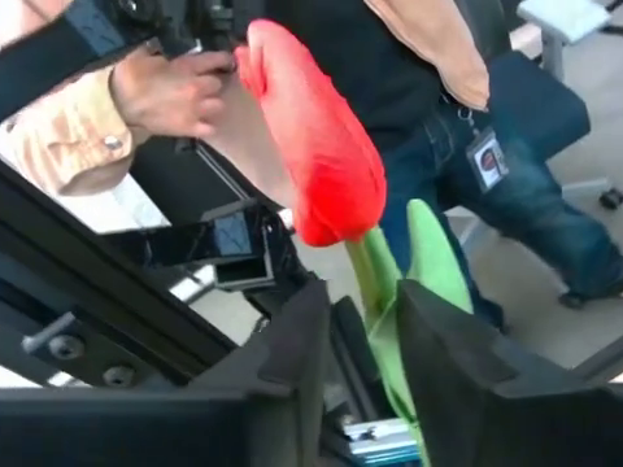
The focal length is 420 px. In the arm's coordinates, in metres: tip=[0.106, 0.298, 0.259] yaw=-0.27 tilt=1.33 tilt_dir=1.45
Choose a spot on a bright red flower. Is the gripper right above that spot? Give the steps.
Bright red flower: at (313, 143)
Spot straight below the gripper: (371, 303)
Error right in the image ~ 0.009 m (as if seen from straight overhead; perspective puts the point's pixel left of the landing spot)
Error up in the image ~ 0.009 m
Image right, in the arm's axes = (cos(yaw), sin(yaw)) = (cos(-0.27), sin(-0.27)) = (0.964, -0.267)
Image up, in the arm's axes = (-sin(yaw), cos(yaw)) = (0.267, 0.964)
Move = error right * image right + error up * image up = 0.009 * (0.964, -0.267) + 0.009 * (0.267, 0.964) = (0.011, 0.006) m
Goal = tip + move = (0.106, 0.298) + (0.011, 0.006) = (0.117, 0.304) m
Length of the move = sqrt(0.011**2 + 0.006**2) = 0.013 m
Lined up (within 0.02 m)? 0.013 < 0.02, so yes
